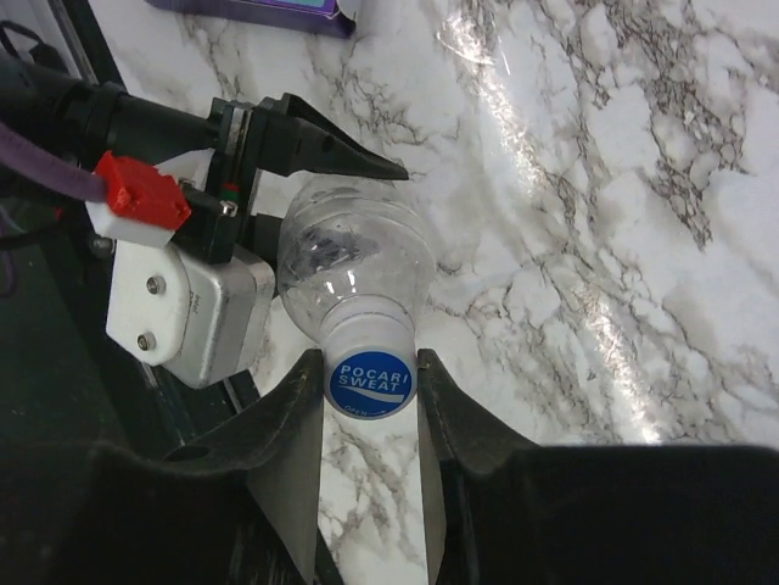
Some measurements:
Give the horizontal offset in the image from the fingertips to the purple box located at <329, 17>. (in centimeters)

Left 4 centimeters.

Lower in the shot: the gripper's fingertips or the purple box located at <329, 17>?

The gripper's fingertips.

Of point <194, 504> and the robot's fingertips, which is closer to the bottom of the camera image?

Point <194, 504>.

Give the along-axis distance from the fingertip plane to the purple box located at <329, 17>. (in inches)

11 inches.

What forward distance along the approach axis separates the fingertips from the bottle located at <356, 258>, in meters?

0.05 meters.

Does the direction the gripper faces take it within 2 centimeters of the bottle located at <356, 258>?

Yep.

